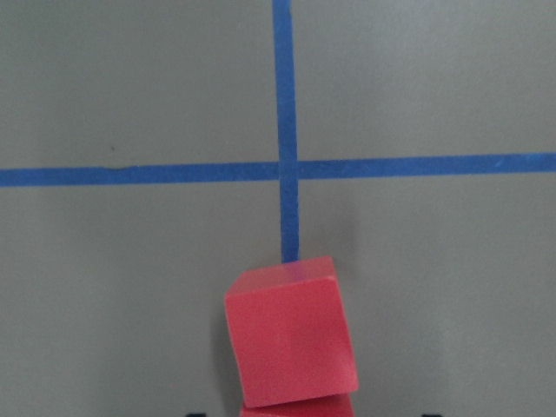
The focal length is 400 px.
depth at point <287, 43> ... 21.3 centimetres
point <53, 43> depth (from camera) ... 22.3 centimetres
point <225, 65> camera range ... 21.6 centimetres
